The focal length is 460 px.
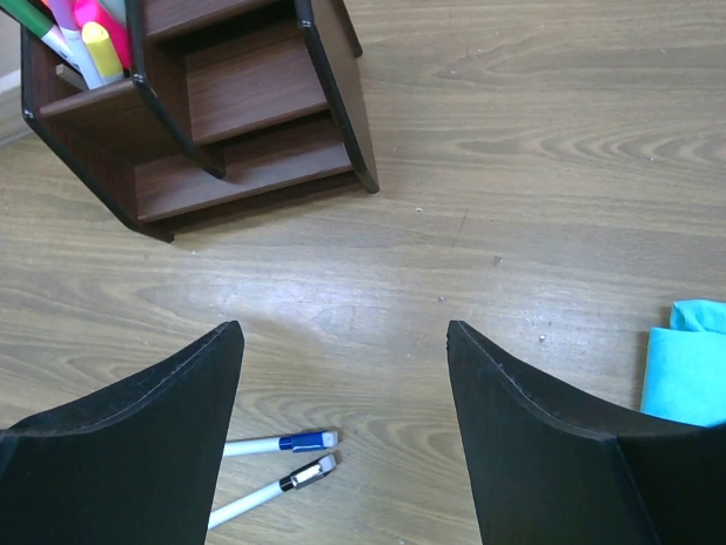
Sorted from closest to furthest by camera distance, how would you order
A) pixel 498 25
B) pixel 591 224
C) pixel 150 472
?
pixel 150 472 < pixel 591 224 < pixel 498 25

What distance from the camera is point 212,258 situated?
1.225 ft

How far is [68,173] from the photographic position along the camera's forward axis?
0.428 metres

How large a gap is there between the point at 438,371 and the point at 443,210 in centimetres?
11.4

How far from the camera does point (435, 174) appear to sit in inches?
13.47

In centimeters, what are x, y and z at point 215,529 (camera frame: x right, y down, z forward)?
(-10.6, 18.4, 32.8)

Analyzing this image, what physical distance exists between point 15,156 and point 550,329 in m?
0.512

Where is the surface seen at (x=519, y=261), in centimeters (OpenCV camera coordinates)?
(10.7, -0.8, 31.5)

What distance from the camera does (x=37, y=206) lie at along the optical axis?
0.430 metres

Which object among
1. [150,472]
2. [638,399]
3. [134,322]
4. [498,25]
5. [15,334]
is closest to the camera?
[150,472]

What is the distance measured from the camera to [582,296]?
0.987 feet

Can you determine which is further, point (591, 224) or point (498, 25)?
point (498, 25)

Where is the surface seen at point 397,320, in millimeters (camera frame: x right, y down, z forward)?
(24, 34, 327)

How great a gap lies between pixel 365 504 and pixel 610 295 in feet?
0.694

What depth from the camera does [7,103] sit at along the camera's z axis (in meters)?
0.411

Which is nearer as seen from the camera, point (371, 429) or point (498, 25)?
point (371, 429)

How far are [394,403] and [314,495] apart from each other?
0.084m

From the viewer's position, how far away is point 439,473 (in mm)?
300

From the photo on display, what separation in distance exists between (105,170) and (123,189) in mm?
19

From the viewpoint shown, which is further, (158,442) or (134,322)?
(134,322)

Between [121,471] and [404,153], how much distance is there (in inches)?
12.27

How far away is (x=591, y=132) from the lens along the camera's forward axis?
321 millimetres

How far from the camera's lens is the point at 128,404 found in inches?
3.27
